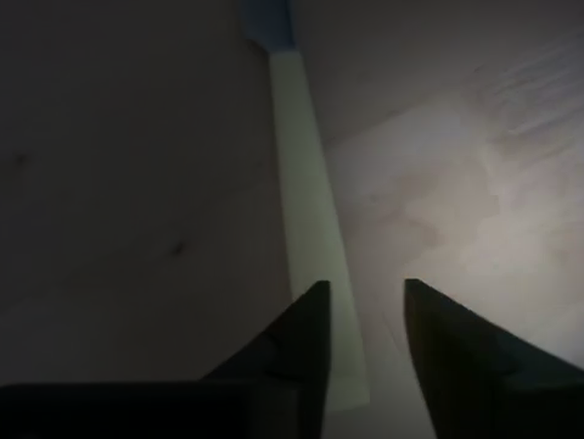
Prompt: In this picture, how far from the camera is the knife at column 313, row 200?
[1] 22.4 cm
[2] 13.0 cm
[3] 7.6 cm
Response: [2]

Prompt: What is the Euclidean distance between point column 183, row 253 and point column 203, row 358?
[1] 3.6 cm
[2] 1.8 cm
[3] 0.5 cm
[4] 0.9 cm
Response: [1]

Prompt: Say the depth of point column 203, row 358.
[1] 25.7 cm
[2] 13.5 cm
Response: [2]

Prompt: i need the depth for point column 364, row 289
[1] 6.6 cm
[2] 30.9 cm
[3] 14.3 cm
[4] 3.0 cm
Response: [3]

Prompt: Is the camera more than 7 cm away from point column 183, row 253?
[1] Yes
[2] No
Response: [1]

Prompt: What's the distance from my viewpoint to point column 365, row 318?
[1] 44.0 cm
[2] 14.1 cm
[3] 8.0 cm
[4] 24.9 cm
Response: [2]

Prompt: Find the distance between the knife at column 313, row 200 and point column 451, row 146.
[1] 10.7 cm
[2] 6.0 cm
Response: [2]

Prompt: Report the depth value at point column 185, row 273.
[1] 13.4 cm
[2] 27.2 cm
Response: [1]

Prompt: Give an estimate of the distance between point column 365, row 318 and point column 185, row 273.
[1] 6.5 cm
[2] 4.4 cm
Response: [1]

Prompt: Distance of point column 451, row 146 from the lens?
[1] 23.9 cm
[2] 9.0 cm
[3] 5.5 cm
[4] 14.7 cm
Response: [4]

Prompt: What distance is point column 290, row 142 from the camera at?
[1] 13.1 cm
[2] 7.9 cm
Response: [1]

